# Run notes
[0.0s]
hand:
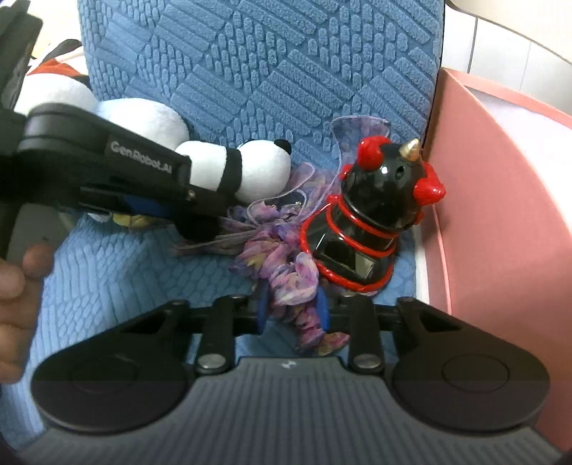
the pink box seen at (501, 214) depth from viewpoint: 9 cm
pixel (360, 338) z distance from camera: 7 cm
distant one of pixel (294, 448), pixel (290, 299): pixel (290, 299)
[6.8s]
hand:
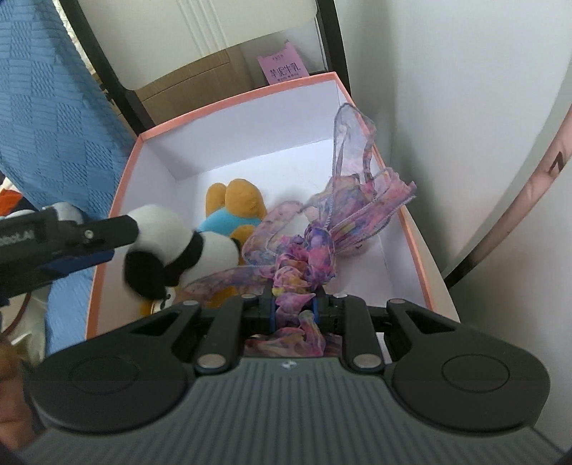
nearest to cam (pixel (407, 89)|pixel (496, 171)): pixel (496, 171)
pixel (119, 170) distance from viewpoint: 35 cm
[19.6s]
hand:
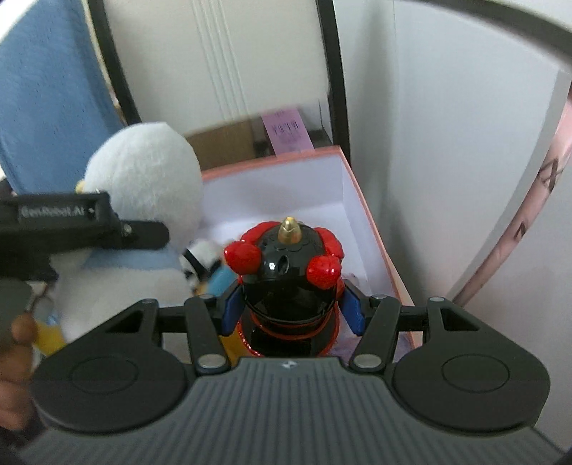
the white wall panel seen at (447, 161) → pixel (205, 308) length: 31 cm
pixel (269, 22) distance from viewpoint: 28 cm
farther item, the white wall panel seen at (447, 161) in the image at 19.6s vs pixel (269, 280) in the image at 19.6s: the white wall panel seen at (447, 161) in the image at 19.6s
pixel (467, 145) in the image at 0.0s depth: 13 cm
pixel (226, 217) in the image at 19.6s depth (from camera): 44 cm
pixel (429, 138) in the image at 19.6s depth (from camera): 31 cm
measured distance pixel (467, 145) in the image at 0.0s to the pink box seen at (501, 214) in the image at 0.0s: 6 cm
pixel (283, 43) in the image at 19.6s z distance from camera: 30 cm
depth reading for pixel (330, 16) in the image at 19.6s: 28 cm
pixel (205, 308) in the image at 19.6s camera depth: 9 cm
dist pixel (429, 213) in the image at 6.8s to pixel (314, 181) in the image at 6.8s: 20 cm
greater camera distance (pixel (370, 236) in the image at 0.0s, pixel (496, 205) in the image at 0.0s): pixel (370, 236) in the image at 0.0s
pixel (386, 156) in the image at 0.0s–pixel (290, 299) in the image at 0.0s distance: 9 cm
